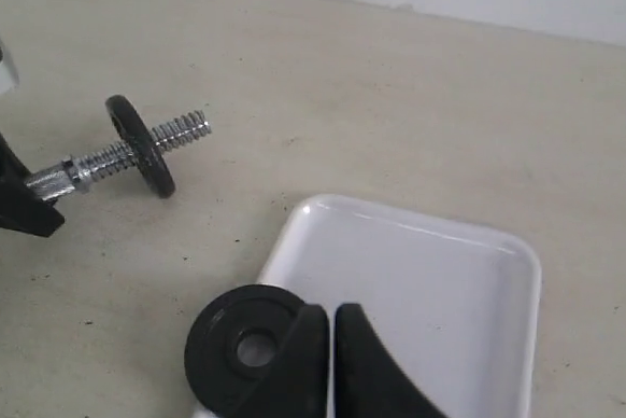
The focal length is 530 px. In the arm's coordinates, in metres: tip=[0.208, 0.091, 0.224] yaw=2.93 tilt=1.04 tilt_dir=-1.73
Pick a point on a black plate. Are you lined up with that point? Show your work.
Black plate: pixel (216, 357)
Going straight down, the gripper lands: below the image
Gap right in the image ≈ -0.090 m
Gap up in the image ≈ 0.085 m
Image right, in the arm's axes = (cos(yaw), sin(yaw)) = (cos(2.93), sin(2.93)) = (-0.978, 0.210)
Image up, in the arm's axes = (-sin(yaw), cos(yaw)) = (-0.210, -0.978)
Move = gap right × image right + gap up × image up = -0.090 × (-0.978, 0.210) + 0.085 × (-0.210, -0.978) = (0.070, -0.102) m
Goal = tip + move = (0.208, 0.091) + (0.070, -0.102) = (0.278, -0.011) m
Distance to move = √(0.070² + (-0.102)²) = 0.124 m
Lined up (within 0.02 m)? 0.124 ≥ 0.02, so no
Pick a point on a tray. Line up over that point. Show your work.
Tray: pixel (426, 296)
Going straight down, the gripper lands: below the image
Gap right in the image ≈ 0.053 m
Gap up in the image ≈ 0.140 m
Image right, in the arm's axes = (cos(yaw), sin(yaw)) = (cos(2.93), sin(2.93)) = (-0.978, 0.210)
Image up, in the arm's axes = (-sin(yaw), cos(yaw)) = (-0.210, -0.978)
Move = gap right × image right + gap up × image up = 0.053 × (-0.978, 0.210) + 0.140 × (-0.210, -0.978) = (-0.081, -0.126) m
Goal = tip + move = (0.208, 0.091) + (-0.081, -0.126) = (0.127, -0.035) m
Distance to move = √((-0.081)² + (-0.126)²) = 0.150 m
Lined up before moving (within 0.02 m)? 0.150 ≥ 0.02, so no
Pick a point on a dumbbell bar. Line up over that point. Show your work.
Dumbbell bar: pixel (185, 130)
Going straight down, the gripper lands: below the image
Gap right in the image ≈ -0.134 m
Gap up in the image ≈ 0.260 m
Image right, in the arm's axes = (cos(yaw), sin(yaw)) = (cos(2.93), sin(2.93)) = (-0.978, 0.210)
Image up, in the arm's axes = (-sin(yaw), cos(yaw)) = (-0.210, -0.978)
Move = gap right × image right + gap up × image up = -0.134 × (-0.978, 0.210) + 0.260 × (-0.210, -0.978) = (0.076, -0.282) m
Goal = tip + move = (0.208, 0.091) + (0.076, -0.282) = (0.284, -0.191) m
Distance to move = √(0.076² + (-0.282)²) = 0.292 m
Lined up before moving (within 0.02 m)? 0.292 ≥ 0.02, so no
